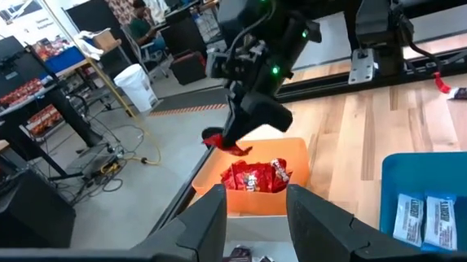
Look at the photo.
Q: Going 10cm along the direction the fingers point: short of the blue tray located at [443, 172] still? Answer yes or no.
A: yes
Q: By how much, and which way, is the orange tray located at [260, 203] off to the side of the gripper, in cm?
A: right by 3cm
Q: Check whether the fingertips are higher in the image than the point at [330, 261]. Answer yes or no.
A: yes
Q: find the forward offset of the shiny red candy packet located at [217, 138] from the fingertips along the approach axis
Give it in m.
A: 0.31m
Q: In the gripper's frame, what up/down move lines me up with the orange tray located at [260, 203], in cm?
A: down by 16cm
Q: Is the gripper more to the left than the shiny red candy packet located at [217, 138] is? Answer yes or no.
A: no
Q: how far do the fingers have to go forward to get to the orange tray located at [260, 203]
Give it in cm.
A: 25cm
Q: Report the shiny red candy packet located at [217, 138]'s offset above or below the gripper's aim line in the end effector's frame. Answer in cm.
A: down by 7cm
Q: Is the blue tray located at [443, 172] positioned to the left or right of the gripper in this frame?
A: right
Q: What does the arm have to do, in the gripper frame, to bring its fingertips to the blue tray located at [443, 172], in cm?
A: right by 25cm / down by 8cm / forward by 19cm
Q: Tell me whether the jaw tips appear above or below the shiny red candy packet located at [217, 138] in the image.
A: below
